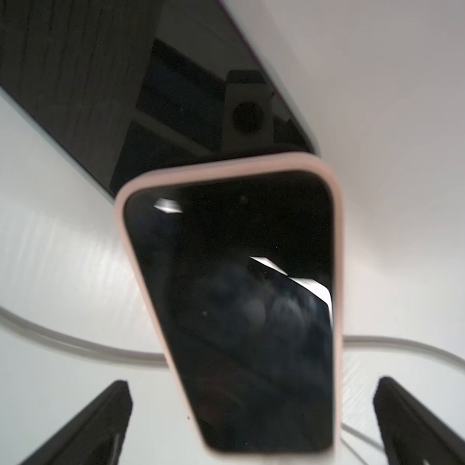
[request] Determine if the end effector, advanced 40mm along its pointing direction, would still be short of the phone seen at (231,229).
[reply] No.
